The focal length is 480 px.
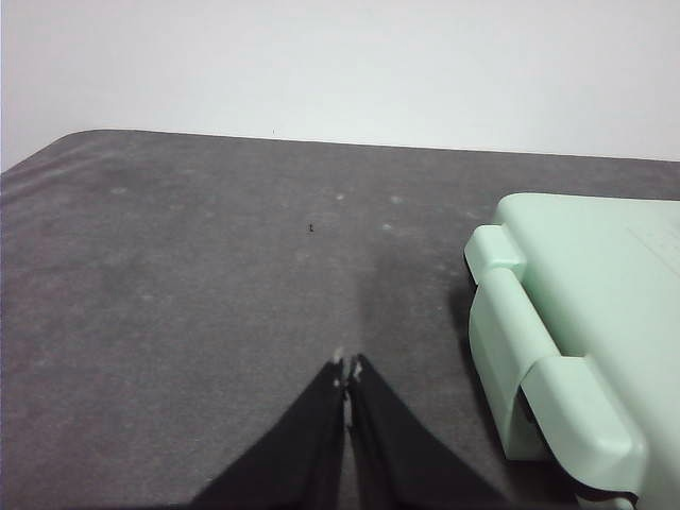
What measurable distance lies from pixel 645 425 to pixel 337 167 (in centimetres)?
49.9

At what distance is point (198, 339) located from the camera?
32.2 centimetres

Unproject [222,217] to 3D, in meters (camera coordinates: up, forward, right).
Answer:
(0.038, 0.481, -0.125)

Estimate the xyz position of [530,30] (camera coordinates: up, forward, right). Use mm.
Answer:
(295, 635, 239)

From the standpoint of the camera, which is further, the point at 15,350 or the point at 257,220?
the point at 257,220

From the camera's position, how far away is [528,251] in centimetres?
28.1

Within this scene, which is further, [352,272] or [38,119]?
[38,119]

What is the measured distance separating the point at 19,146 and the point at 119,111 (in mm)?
165

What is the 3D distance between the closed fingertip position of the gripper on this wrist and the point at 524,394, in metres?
0.136

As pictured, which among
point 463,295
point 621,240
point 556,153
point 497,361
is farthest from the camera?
point 556,153

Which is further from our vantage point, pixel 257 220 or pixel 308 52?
pixel 308 52

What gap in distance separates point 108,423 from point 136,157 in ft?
1.405

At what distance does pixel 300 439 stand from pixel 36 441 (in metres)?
0.234

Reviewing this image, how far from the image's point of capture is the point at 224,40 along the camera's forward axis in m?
0.637

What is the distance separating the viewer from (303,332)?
336mm

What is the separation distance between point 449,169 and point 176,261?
38.6cm

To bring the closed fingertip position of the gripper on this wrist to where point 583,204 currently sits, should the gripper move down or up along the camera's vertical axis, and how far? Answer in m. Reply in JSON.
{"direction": "up", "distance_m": 0.065}

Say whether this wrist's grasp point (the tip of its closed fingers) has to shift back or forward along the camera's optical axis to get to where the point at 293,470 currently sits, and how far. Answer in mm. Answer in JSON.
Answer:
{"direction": "back", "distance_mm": 50}

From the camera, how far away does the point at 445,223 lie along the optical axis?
0.501 meters

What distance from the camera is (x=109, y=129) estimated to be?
0.699 m

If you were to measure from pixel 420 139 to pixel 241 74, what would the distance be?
10.52 inches

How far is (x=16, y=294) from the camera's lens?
0.351 meters

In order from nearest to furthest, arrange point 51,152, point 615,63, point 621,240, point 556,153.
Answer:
point 621,240
point 51,152
point 615,63
point 556,153

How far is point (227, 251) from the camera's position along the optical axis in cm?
42.3

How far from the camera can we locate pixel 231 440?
25.6 centimetres

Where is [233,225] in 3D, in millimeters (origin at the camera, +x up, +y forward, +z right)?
(29, 466, -111)

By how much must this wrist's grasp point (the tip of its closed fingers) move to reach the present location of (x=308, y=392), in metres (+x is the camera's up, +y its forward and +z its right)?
(0.002, -0.025, -0.009)
